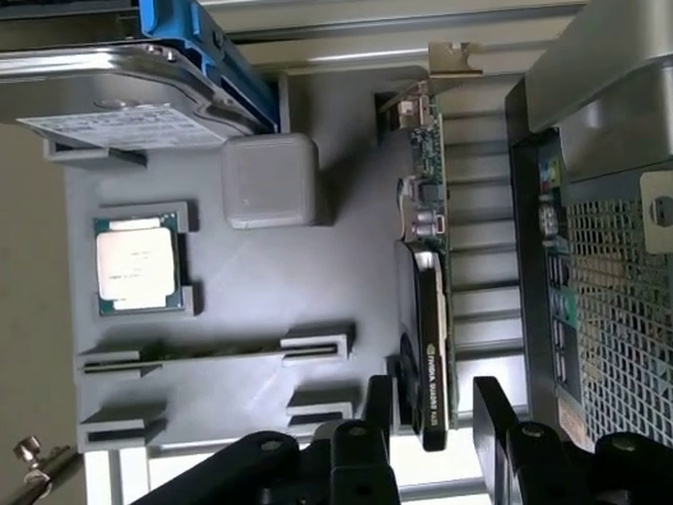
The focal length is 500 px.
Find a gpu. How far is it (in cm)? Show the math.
Position in the image: (426, 339)
Opposite edges: (409, 85), (427, 449)
Size in the image = √((427 − 409)² + (449 − 85)²) = 364 px
Actual size ≈ 15.7 cm
Depth = focal length × actual size / size in the image = 500 × 15.7 / 364 = 21.6 cm
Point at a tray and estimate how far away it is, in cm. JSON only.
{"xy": [246, 315], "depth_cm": 28.7}
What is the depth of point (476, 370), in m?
0.30
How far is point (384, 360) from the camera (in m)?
0.29
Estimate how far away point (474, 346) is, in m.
0.30
